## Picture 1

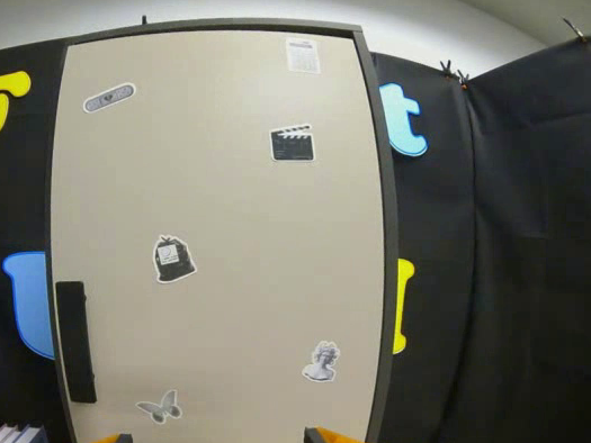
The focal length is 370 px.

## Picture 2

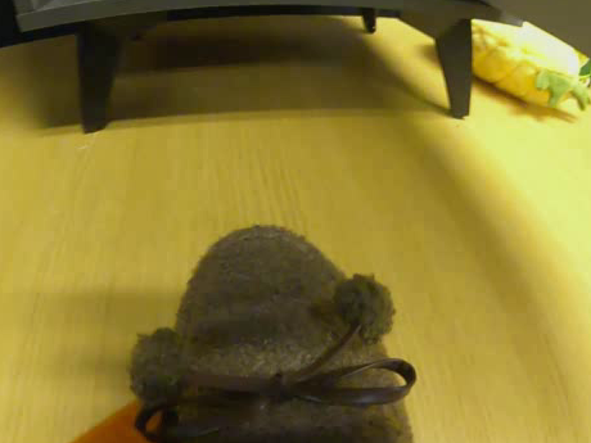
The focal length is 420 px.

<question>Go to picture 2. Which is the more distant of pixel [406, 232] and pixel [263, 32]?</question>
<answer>Pixel [263, 32]</answer>
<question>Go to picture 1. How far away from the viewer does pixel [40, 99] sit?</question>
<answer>31.4 inches</answer>
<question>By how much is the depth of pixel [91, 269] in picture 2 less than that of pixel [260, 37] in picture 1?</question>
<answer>7.4 inches</answer>
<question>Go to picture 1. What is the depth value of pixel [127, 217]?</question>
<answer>14.1 inches</answer>
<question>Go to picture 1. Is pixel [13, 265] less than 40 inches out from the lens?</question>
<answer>Yes</answer>
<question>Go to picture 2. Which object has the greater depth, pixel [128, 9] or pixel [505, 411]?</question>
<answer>Pixel [128, 9]</answer>
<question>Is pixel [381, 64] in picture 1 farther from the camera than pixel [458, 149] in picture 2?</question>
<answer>Yes</answer>
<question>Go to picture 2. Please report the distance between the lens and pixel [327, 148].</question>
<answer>12.7 inches</answer>
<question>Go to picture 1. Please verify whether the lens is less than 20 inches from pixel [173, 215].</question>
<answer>Yes</answer>
